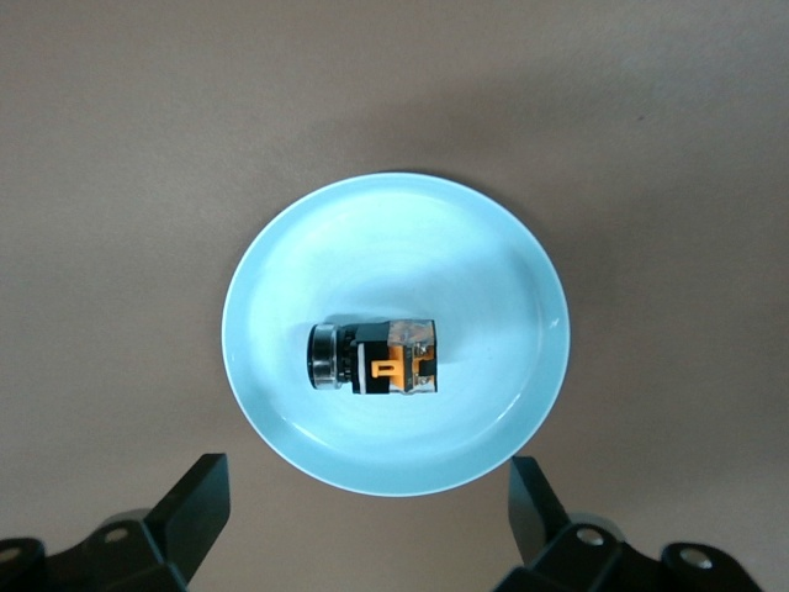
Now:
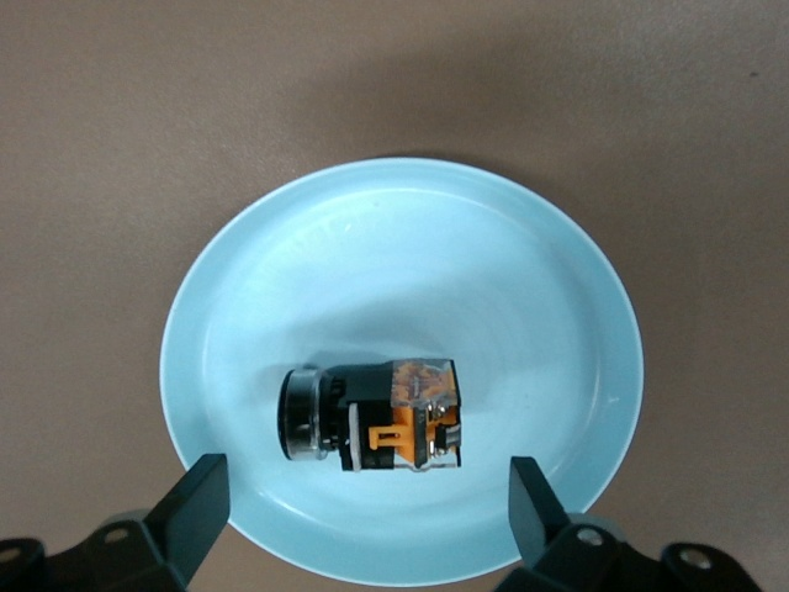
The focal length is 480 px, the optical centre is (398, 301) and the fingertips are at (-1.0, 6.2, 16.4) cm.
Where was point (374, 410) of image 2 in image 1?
[376, 348]
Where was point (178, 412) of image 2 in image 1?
[232, 357]
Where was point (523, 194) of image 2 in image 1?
[484, 201]
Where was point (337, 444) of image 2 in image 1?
[349, 376]
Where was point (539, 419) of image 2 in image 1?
[498, 368]
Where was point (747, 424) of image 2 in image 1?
[648, 374]
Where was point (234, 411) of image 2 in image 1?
[273, 357]
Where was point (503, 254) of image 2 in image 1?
[471, 243]
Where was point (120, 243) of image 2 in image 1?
[193, 232]
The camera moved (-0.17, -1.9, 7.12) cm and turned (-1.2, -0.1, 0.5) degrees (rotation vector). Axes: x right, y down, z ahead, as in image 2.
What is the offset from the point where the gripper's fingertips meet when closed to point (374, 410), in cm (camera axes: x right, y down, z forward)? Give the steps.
Match in image 1: (376, 348)
Lens distortion: small
With the camera's turn undone = (376, 348) rotated by (1.2, 0.1, -0.5) degrees = (377, 338)
Parallax in y = 338 − 410 = -72 px
Pixels from centre = 338 − 301 = 37 px
Depth = (focal length × move down − pixels from centre × move ahead) ÷ parallax = (480 × (-1.9) − 37 × 7.12) ÷ (-72) = (-912 − 263.44) ÷ (-72) = -1175.44 ÷ (-72) = 16.3 cm
Right of the camera = (x − centre x) × depth ÷ focal length = (374 − 398) × 16.3 ÷ 480 = -0.8 cm
Down from the camera = (y − centre y) × depth ÷ focal length = (410 − 301) × 16.3 ÷ 480 = 3.7 cm
From the fingertips = (right, down, depth) − fingertips = (-0.8, 3.7, 16.3) − (-1.0, 6.2, 16.4) = (0.2, -2.5, -0.1) cm
Would the fingertips close on that exact spot? no
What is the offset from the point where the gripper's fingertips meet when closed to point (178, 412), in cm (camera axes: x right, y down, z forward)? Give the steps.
Match in image 1: (232, 357)
Lens distortion: small
With the camera's turn undone = (232, 357) rotated by (1.2, 0.1, -0.5) degrees = (234, 348)
Parallax in y = 348 − 412 = -64 px
Pixels from centre = 348 − 301 = 47 px
Depth = (focal length × move down − pixels from centre × move ahead) ÷ parallax = (480 × (-1.9) − 47 × 7.12) ÷ (-64) = (-912 − 334.64) ÷ (-64) = -1246.64 ÷ (-64) = 19.5 cm
Right of the camera = (x − centre x) × depth ÷ focal length = (178 − 398) × 19.5 ÷ 480 = -8.9 cm
Down from the camera = (y − centre y) × depth ÷ focal length = (412 − 301) × 19.5 ÷ 480 = 4.5 cm
From the fingertips = (right, down, depth) − fingertips = (-8.9, 4.5, 19.5) − (-1.0, 6.2, 16.4) = (-7.9, -1.7, 3.1) cm
Would the fingertips close on that exact spot? no
